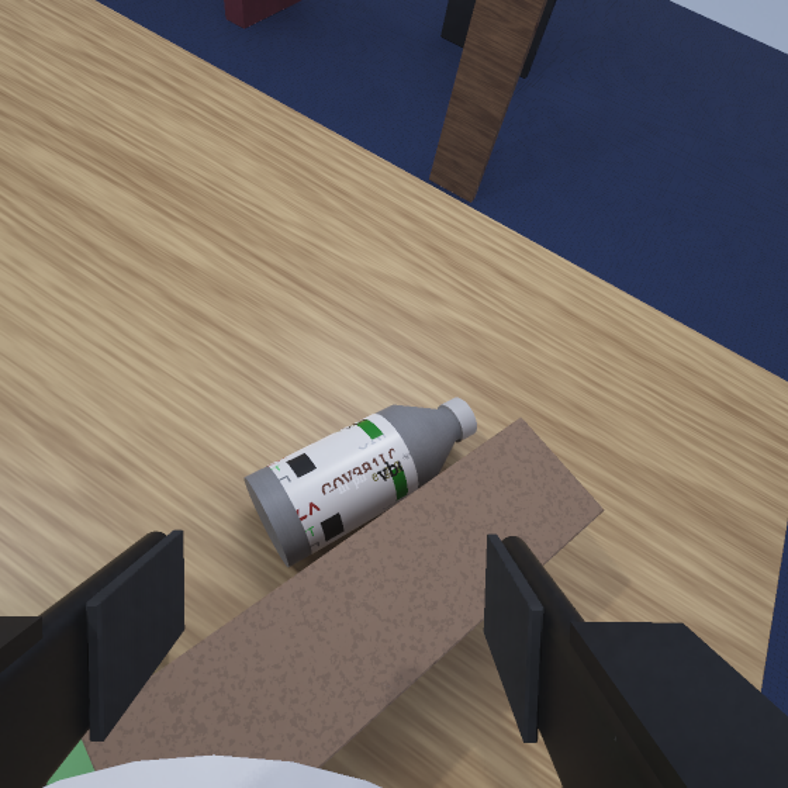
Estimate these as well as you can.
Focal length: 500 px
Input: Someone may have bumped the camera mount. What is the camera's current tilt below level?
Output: about 59°
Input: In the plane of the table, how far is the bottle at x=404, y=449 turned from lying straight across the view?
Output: about 33°
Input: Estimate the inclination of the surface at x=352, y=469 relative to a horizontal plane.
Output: about 9°
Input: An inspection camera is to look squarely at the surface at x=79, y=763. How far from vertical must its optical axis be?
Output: about 0°
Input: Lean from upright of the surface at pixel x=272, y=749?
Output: about 90°
